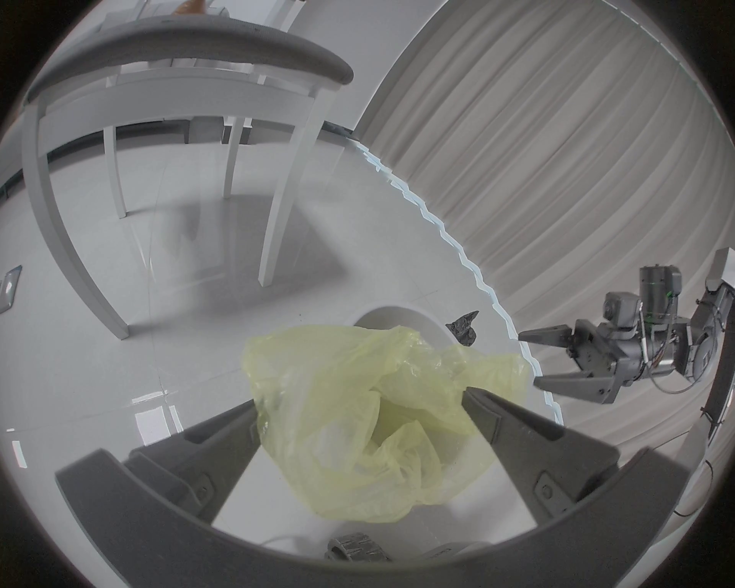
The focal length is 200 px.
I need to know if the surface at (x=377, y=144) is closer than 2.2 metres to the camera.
yes
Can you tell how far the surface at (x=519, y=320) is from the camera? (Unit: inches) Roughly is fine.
approximately 42 inches
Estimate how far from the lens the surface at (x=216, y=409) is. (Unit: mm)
approximately 262 millimetres
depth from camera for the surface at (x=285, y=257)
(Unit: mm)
approximately 523 millimetres
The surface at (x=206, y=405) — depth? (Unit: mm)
approximately 254 millimetres
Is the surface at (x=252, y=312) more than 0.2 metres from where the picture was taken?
yes
